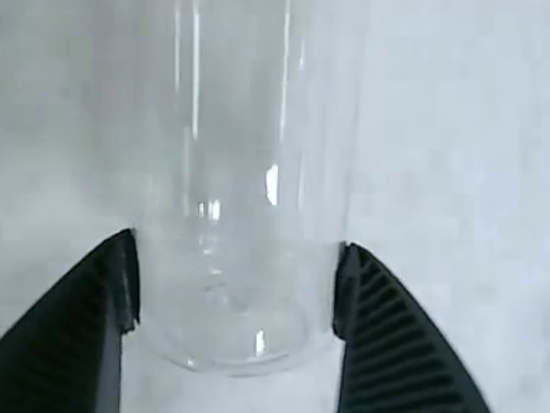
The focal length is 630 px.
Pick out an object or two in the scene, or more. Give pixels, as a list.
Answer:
- clear bottle (249, 68)

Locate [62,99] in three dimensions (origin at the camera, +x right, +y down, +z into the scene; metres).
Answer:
(-0.050, -0.025, 0.147)

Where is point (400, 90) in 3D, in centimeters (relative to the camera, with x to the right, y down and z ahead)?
(2.9, -2.7, 14.8)

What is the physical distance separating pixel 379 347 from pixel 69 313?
0.174 feet

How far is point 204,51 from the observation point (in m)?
0.138

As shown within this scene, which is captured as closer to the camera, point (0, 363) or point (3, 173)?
point (0, 363)

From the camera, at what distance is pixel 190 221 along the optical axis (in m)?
0.154

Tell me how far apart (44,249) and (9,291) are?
0.054 ft

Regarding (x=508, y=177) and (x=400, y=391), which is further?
(x=508, y=177)

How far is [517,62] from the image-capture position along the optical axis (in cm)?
14.6

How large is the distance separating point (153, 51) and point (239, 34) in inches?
0.79

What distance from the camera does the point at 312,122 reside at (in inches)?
5.74

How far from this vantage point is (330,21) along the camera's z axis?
13.9 cm

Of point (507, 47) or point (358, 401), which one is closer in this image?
point (358, 401)

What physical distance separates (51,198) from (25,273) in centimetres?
2.3

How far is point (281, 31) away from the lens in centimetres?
13.7

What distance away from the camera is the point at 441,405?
0.301 ft

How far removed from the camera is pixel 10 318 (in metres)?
0.169
